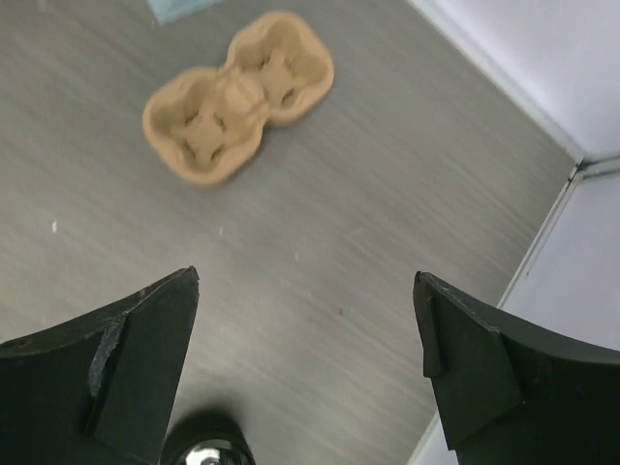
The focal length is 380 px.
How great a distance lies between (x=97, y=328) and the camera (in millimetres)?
84

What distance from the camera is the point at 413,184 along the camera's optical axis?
0.516 m

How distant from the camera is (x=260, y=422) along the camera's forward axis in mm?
449

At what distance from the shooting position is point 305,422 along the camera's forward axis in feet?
1.519

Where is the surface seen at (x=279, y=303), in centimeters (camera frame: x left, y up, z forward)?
(3.9, -8.7, 46.1)

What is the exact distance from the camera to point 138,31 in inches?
17.05

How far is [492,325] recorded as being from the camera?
0.088 metres

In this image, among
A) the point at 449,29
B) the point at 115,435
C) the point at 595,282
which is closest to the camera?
the point at 115,435

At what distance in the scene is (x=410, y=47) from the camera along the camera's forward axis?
52.5cm

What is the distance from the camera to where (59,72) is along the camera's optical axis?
41.0 centimetres

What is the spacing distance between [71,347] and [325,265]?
1.355 ft

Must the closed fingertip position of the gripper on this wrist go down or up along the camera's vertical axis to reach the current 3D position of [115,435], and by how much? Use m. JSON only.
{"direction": "down", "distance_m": 0.029}

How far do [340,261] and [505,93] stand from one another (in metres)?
0.362

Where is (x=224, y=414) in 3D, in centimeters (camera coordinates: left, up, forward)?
(10.1, -21.1, 43.7)

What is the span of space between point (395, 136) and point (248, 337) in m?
0.323

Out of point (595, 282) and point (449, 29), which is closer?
point (595, 282)

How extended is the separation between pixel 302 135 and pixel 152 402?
1.348 feet

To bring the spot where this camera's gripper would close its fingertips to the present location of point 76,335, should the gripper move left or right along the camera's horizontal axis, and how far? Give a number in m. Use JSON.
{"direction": "left", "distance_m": 0.046}

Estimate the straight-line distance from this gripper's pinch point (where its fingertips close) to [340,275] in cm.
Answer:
33.8

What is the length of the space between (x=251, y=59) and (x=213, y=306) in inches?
11.23

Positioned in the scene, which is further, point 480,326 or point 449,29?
point 449,29

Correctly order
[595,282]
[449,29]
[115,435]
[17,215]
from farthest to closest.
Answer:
[449,29] > [595,282] > [17,215] > [115,435]

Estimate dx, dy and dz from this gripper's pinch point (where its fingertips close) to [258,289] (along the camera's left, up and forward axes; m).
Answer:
(0.061, -0.050, 0.306)

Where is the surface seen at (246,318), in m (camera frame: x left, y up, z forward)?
(0.077, -0.102, 0.450)

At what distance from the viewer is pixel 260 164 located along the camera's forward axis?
46.3cm
